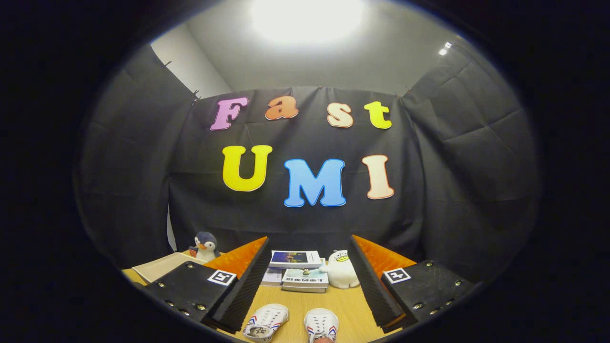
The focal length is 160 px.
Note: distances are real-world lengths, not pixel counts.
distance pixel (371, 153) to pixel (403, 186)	31.4 centimetres
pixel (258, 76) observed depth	174.0 centimetres
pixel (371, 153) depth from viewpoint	92.2 centimetres
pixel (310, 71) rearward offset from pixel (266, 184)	72.6 centimetres
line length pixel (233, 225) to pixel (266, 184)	36.9 centimetres
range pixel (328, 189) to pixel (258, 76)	215.1 centimetres
